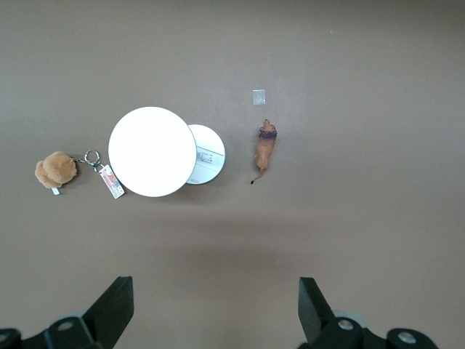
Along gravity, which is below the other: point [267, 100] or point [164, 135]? Point [267, 100] is lower.
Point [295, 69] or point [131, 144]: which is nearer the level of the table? Point [295, 69] is lower.
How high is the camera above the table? It's 0.588 meters up.
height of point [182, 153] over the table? It's 0.224 meters up.
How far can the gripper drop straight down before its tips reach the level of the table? I'd estimate 0.430 meters.
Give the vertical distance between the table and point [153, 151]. It's 0.223 meters up.
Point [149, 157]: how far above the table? It's 0.223 meters up.
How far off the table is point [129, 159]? It's 0.223 meters up.
